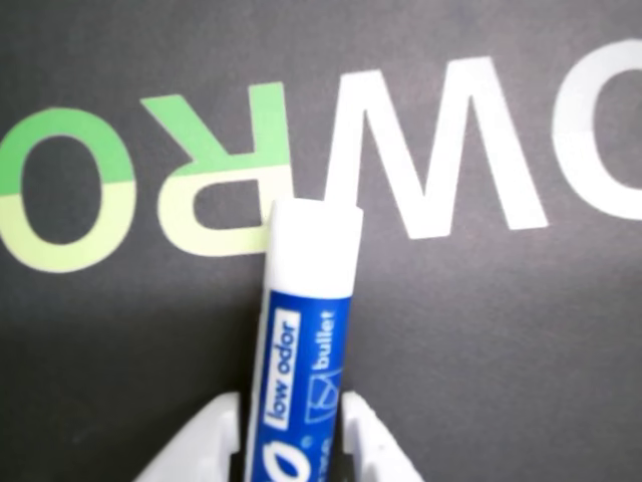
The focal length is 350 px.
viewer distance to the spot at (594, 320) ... 7.7 cm
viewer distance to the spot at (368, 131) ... 7.8 cm
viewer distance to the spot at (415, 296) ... 8.0 cm
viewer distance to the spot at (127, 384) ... 8.5 cm
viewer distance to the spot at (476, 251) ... 7.8 cm
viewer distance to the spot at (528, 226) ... 7.7 cm
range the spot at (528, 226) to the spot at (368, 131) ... 4.1 cm
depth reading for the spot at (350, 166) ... 7.9 cm
